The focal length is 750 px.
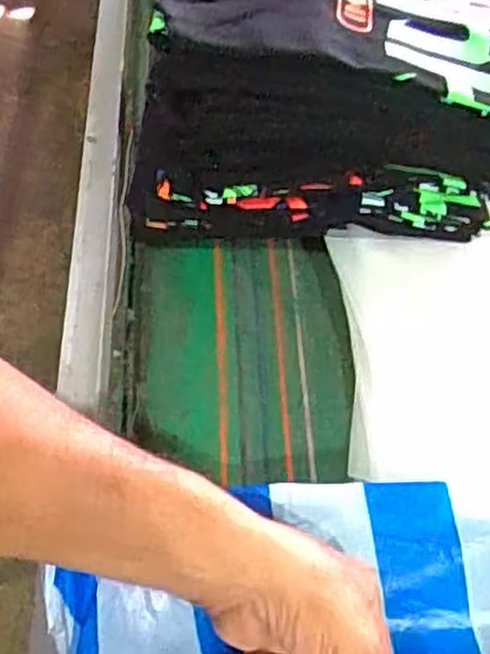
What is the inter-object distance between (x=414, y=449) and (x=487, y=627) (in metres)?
0.21

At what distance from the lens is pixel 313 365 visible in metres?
0.58

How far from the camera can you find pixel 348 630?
15.32 inches

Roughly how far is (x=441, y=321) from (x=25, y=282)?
1182mm

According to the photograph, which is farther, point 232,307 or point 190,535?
point 232,307

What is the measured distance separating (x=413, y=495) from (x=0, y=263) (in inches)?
55.08

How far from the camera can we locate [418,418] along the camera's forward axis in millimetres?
670

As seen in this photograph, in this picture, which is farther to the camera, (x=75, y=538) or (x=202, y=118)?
(x=202, y=118)

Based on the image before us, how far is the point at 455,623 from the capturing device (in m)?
0.47

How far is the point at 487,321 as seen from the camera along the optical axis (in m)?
0.66

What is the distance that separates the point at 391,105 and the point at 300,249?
13.9 centimetres

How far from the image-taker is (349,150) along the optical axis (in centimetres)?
57.7

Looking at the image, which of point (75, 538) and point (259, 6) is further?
point (259, 6)

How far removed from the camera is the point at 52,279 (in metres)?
1.65

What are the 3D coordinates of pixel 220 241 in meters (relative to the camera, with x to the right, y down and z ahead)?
(-0.020, -0.072, 0.624)

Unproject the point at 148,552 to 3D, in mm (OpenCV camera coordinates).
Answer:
(-50, 117, 395)

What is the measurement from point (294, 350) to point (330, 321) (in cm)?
3.6

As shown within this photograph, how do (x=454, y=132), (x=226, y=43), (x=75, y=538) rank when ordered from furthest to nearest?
(x=454, y=132), (x=226, y=43), (x=75, y=538)

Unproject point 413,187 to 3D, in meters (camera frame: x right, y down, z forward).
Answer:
(0.135, -0.112, 0.609)

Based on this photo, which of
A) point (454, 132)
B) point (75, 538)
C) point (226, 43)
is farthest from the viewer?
point (454, 132)

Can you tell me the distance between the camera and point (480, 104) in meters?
0.56

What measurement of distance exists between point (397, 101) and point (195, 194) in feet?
0.55

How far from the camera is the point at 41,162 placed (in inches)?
73.80
